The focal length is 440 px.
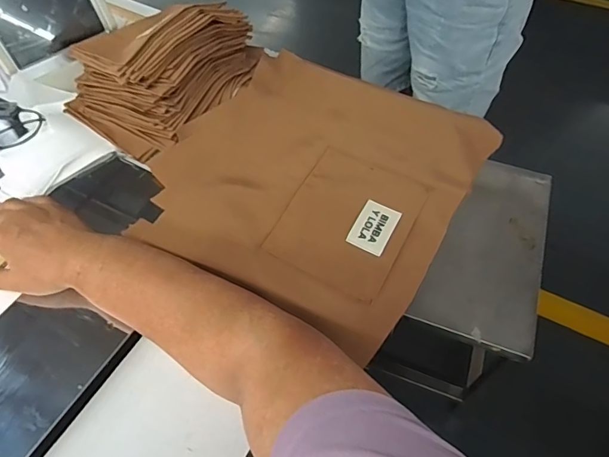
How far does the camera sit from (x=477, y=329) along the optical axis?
82.0cm

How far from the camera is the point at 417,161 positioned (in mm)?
542

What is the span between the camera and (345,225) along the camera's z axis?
49.0 cm

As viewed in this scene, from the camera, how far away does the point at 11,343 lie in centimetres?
41.1

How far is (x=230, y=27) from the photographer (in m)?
0.56

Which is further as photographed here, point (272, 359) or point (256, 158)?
point (256, 158)

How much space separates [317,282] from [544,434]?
92.8 centimetres

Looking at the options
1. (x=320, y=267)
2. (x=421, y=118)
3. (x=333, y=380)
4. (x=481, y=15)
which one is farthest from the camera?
(x=481, y=15)

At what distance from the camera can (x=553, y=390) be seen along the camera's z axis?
1072mm

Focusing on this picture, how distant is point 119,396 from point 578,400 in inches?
41.40

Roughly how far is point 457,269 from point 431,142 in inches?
15.17

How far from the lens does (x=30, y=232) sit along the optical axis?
42.3cm

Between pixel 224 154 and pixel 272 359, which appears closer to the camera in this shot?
pixel 272 359

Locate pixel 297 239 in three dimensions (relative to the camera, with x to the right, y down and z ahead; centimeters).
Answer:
(-0.8, 1.2, 48.7)

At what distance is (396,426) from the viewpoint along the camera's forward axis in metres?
0.25

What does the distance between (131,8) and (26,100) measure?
0.27m

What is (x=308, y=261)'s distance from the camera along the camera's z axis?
47.3 centimetres

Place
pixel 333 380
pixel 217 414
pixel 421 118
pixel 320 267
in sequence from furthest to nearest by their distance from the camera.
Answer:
pixel 421 118, pixel 320 267, pixel 217 414, pixel 333 380

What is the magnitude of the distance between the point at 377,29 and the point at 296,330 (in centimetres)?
89.3

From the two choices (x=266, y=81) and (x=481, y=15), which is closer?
(x=266, y=81)

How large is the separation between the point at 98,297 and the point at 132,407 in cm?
10.4

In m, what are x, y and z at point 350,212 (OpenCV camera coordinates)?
(0.052, -0.019, 0.498)

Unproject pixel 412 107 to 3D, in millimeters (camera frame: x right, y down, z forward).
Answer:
(150, -167, 609)
